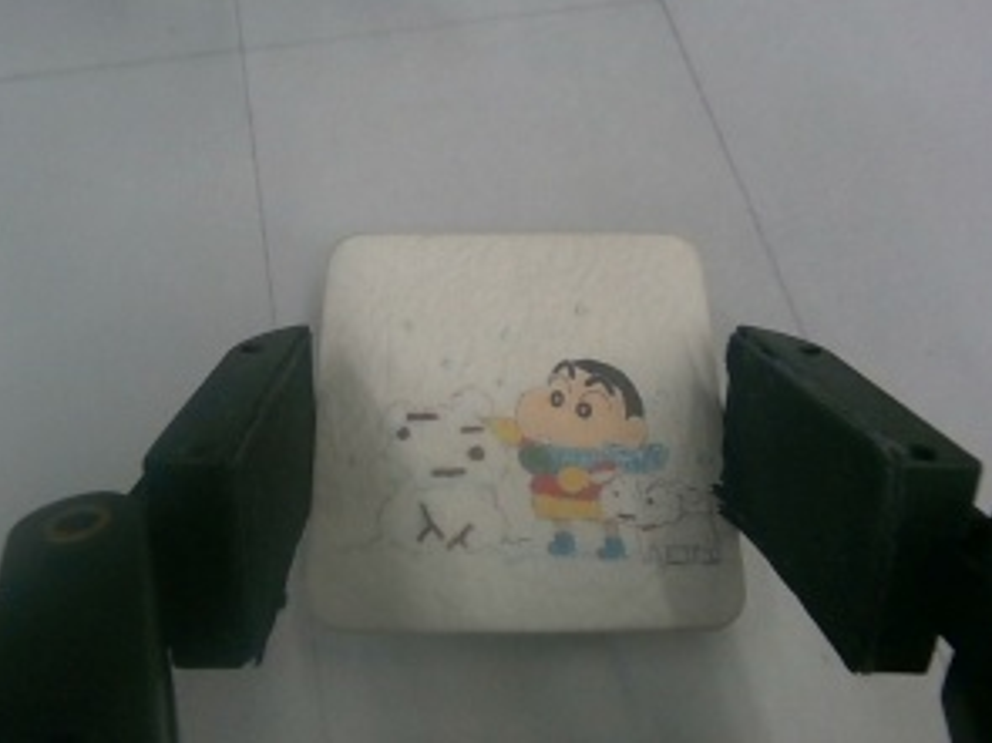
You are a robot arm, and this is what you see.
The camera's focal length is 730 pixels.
I'm curious how wide the coaster is. Tell me briefly.
I'd put it at 1.9 inches.
What distance is the coaster from the camera at? Tell me briefly.
I'd say 3.5 inches.
